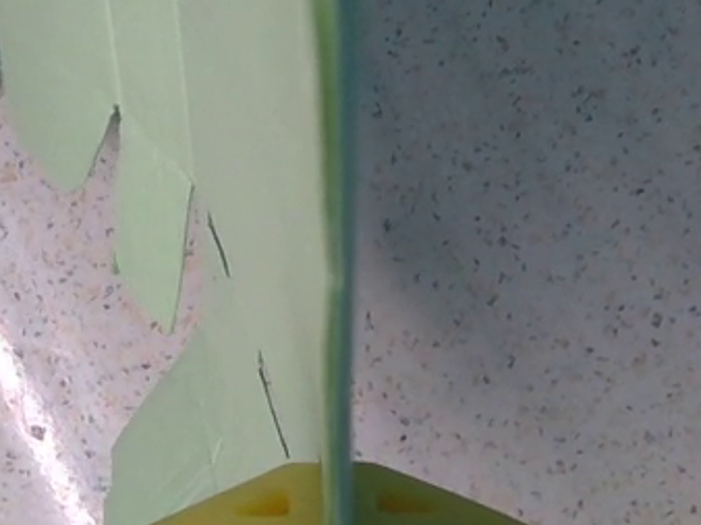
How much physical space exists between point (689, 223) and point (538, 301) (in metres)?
0.059

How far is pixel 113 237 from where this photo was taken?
29.6cm

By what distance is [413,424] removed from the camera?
0.290 meters

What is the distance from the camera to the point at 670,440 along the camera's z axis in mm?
285

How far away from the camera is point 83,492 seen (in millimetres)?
298

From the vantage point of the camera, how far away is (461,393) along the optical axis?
0.289m

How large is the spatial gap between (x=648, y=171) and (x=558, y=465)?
0.350 ft

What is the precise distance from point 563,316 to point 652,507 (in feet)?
0.232

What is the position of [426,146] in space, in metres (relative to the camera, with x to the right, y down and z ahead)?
(0.027, -0.042, 0.289)

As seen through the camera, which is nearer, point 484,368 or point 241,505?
point 241,505

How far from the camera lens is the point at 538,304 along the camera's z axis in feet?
0.943

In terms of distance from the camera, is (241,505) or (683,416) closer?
(241,505)

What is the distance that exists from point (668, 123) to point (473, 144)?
6.8 centimetres

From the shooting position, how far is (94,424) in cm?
29.7

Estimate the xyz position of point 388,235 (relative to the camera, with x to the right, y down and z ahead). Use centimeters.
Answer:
(1.3, -1.0, 29.0)

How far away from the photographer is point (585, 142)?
0.937ft

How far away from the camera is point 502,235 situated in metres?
0.288

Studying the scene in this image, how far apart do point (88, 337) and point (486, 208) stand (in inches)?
5.97

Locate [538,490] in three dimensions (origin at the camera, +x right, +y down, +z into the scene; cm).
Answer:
(6.4, 7.8, 28.8)

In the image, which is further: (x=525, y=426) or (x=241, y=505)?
(x=525, y=426)

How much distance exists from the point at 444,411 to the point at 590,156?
0.337 ft
